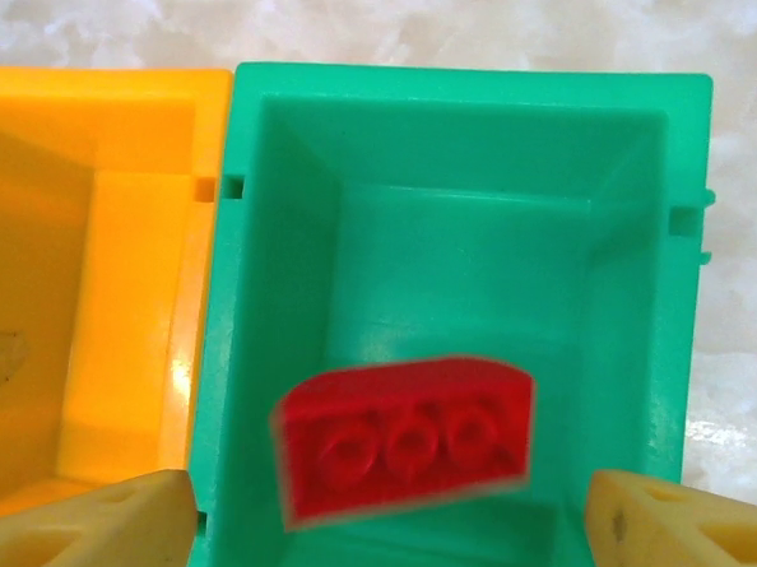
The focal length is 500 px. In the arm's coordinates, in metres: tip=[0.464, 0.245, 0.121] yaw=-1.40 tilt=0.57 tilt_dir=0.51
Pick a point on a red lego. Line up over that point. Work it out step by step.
Red lego: pixel (407, 435)
Going straight down, the gripper lands at: (418, 456)
Error right in the image ≈ -0.002 m
Error up in the image ≈ 0.005 m
Image right, in the arm's axes = (cos(yaw), sin(yaw)) = (cos(-1.40), sin(-1.40)) = (0.170, -0.985)
Image up, in the arm's axes = (-sin(yaw), cos(yaw)) = (0.985, 0.170)
Move = error right * image right + error up * image up = -0.002 * (0.170, -0.985) + 0.005 * (0.985, 0.170) = (0.005, 0.003) m
New position = tip + move = (0.464, 0.245) + (0.005, 0.003) = (0.469, 0.248) m
Length of the move = sqrt(0.005^2 + 0.003^2) = 0.006 m
Lined up before moving (within 0.02 m)? 0.006 < 0.02, so yes
